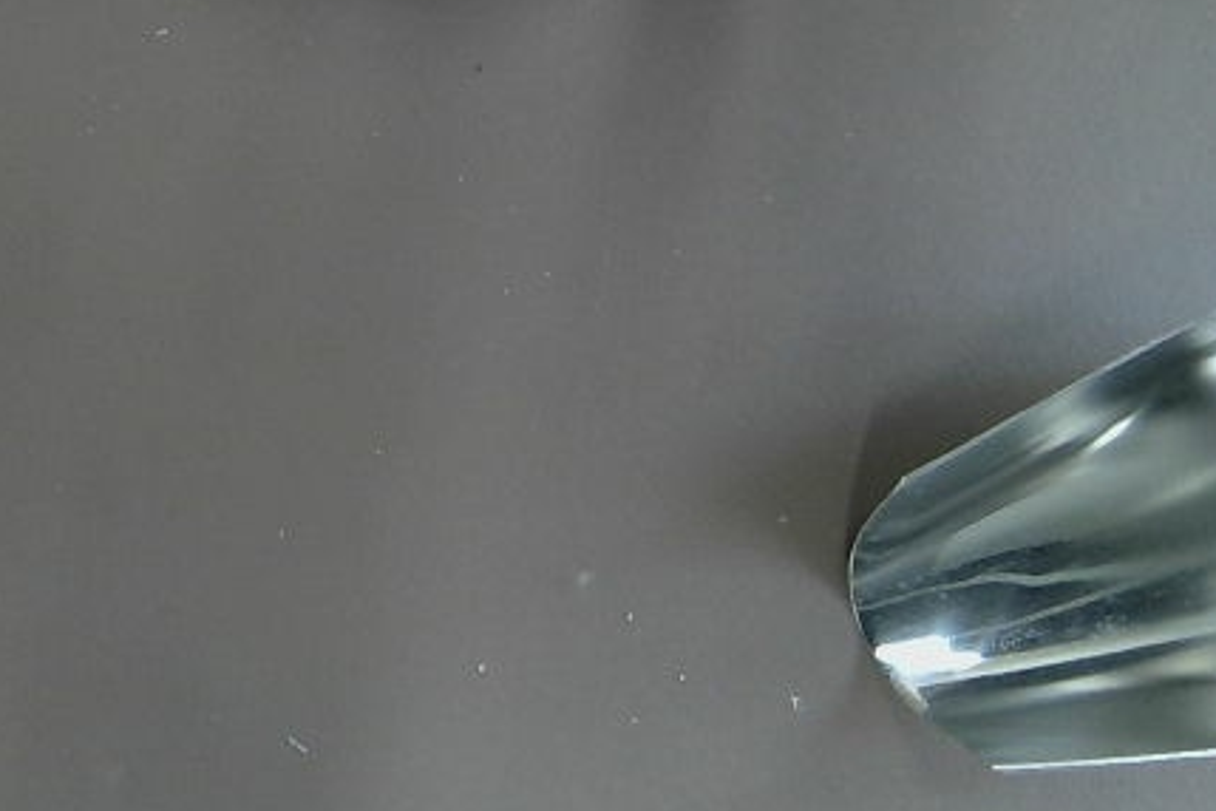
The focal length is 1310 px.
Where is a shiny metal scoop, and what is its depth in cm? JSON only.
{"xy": [1106, 585], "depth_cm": 29.3}
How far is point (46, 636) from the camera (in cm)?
31.2
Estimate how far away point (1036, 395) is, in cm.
31.8
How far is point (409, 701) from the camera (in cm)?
31.2
